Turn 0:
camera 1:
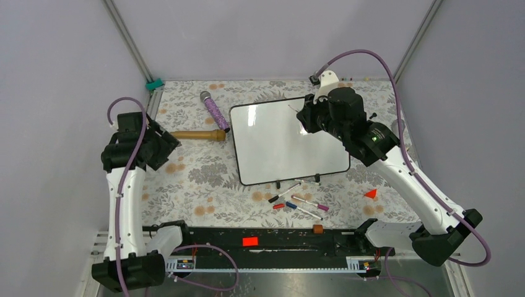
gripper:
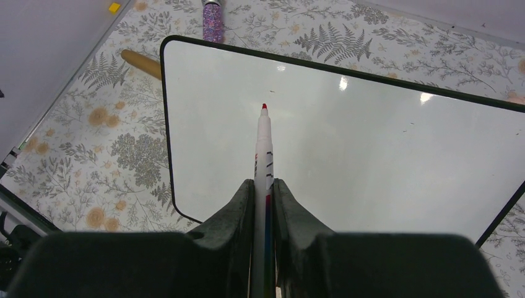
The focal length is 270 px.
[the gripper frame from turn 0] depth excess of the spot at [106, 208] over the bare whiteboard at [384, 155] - 23.1 cm.
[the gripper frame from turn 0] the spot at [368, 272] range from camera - 3.1 cm.
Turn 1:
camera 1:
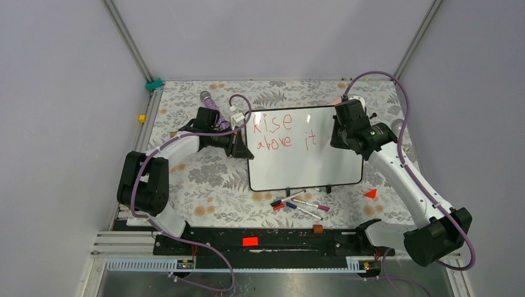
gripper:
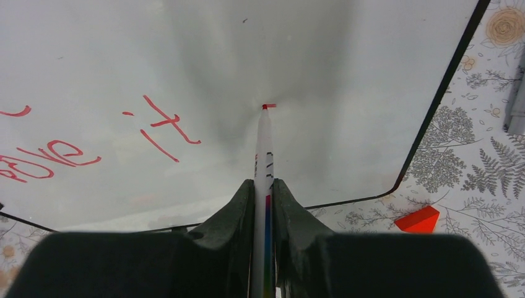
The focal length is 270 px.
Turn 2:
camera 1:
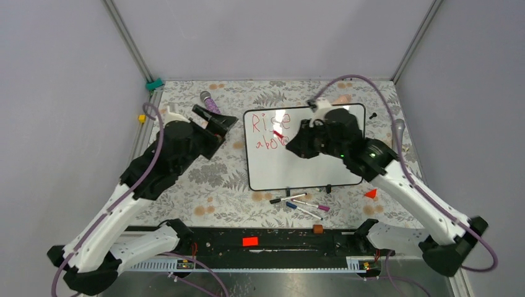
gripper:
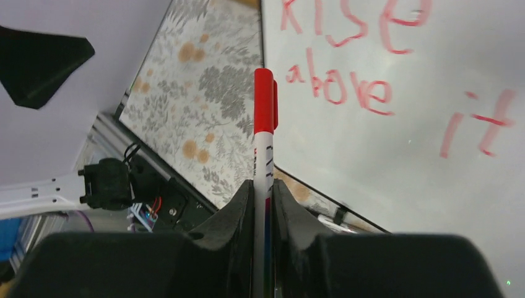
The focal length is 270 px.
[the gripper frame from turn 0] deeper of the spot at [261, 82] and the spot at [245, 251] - The spot at [261, 82].
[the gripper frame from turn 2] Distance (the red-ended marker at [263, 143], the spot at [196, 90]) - 46.2 cm.
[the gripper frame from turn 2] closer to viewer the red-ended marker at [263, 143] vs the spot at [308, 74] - The red-ended marker at [263, 143].
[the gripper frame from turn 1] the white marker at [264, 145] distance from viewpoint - 14.7 cm.
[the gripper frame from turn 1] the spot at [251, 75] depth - 15.9 cm.
